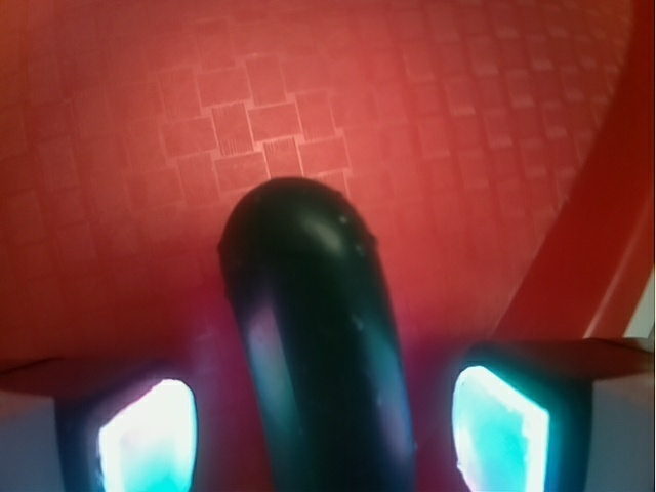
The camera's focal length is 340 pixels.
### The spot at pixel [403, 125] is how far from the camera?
86 millimetres

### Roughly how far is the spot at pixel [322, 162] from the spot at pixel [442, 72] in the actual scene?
41 millimetres

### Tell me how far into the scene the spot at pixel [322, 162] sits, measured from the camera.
84 millimetres

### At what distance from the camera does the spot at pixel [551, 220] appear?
93 millimetres

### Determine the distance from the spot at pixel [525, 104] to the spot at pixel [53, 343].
138 millimetres

